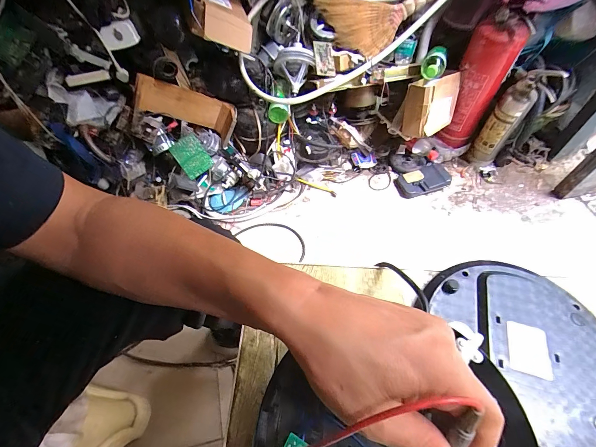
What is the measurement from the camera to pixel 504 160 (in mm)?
1104

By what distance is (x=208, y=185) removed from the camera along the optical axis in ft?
3.351

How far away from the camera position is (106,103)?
923 mm

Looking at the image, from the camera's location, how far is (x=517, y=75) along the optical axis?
905 millimetres

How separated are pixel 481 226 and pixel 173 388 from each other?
3.437 feet

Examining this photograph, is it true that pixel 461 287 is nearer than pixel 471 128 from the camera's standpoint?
Yes

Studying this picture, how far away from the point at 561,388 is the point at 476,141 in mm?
955

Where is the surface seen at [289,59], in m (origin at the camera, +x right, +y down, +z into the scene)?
(-0.027, -0.505, 0.905)

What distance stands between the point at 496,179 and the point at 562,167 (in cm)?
27.9

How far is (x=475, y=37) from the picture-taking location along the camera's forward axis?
0.901 m

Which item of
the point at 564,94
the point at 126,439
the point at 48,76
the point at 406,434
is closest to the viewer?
the point at 406,434

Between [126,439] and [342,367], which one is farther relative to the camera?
[126,439]

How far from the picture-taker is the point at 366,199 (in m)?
1.073

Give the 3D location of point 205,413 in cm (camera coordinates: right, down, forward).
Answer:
(-21.5, 44.2, 68.6)

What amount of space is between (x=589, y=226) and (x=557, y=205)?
112mm

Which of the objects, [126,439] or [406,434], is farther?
[126,439]

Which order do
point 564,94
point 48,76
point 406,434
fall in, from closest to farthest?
1. point 406,434
2. point 48,76
3. point 564,94

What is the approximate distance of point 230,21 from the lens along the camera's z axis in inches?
31.05

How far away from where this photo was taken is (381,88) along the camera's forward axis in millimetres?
971

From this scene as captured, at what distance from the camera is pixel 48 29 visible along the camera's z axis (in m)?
0.745

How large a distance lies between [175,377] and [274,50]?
1011 millimetres

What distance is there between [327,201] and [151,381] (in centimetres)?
74.7

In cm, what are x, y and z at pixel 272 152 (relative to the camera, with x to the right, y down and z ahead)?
(-9.3, -25.8, 106.2)
